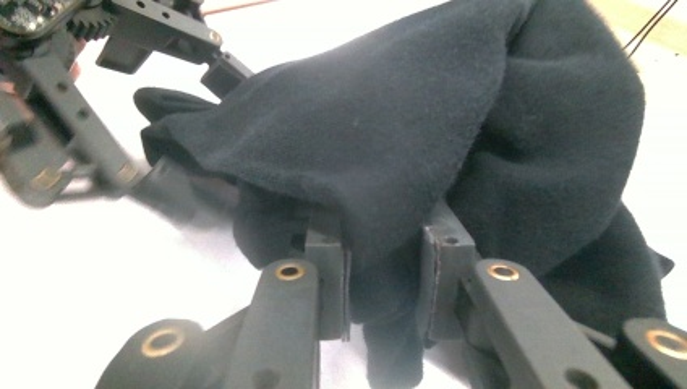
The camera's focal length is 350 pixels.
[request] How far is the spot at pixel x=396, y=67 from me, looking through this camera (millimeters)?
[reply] 84 mm
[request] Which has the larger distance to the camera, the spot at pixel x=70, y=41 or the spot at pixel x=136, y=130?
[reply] the spot at pixel x=136, y=130
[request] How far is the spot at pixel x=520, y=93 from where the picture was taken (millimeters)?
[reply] 83 mm
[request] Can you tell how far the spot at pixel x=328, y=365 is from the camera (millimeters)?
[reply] 137 mm
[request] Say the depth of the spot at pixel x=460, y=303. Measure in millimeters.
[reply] 74 mm
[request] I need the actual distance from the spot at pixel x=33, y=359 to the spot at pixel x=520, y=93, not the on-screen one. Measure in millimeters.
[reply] 185 mm
